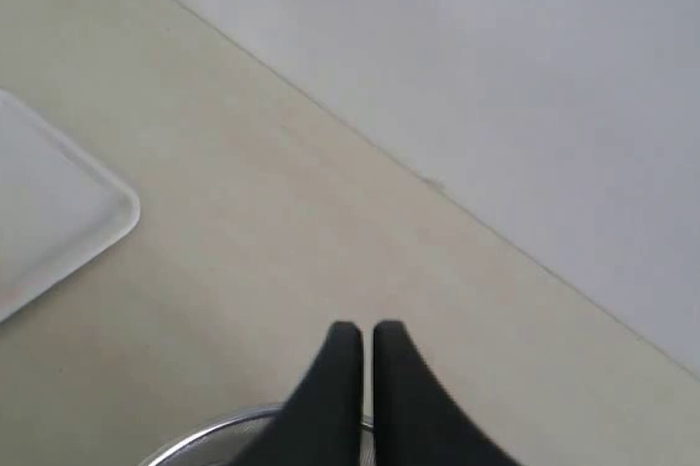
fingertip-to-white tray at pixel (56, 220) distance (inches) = 13.6
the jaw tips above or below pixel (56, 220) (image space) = below
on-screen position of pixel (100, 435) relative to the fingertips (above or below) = below
